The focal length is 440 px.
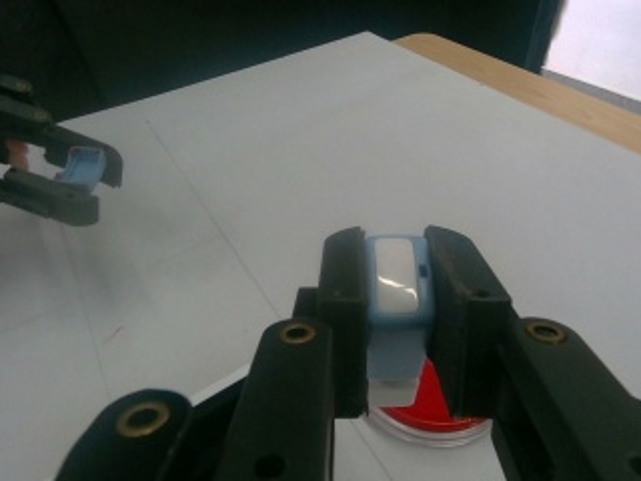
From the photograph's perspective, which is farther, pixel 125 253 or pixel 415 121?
pixel 415 121

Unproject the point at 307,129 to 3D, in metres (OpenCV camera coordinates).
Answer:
(-0.011, -0.099, 0.391)

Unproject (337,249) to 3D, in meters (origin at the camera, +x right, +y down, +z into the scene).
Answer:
(0.004, 0.002, 0.092)

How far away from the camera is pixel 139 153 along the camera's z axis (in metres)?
0.388

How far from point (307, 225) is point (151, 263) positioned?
0.340 ft

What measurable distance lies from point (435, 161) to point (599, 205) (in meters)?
0.121

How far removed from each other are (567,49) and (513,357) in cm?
175.2

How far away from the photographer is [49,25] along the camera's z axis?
981 millimetres

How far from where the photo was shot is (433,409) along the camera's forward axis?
0.186 metres

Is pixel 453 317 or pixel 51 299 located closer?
pixel 453 317

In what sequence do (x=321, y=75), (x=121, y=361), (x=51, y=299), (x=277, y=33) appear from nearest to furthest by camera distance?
(x=121, y=361) < (x=51, y=299) < (x=321, y=75) < (x=277, y=33)

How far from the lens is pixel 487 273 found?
7.9 centimetres

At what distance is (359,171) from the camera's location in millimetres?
338

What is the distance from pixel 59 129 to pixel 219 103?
8.34 inches

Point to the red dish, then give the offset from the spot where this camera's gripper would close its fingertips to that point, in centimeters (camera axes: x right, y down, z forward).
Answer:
(433,413), offset (3.1, 6.8, 7.3)

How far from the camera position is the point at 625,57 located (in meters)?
1.314

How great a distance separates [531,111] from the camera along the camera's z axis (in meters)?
0.377

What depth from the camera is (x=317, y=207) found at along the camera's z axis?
1.026ft
